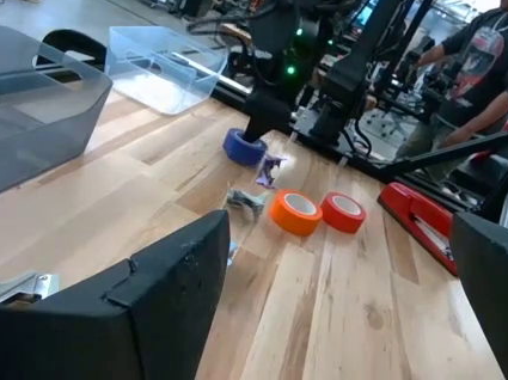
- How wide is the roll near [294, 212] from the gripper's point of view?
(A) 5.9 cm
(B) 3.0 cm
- (A) 5.9 cm
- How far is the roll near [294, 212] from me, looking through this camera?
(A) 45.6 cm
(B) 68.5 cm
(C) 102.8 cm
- (A) 45.6 cm
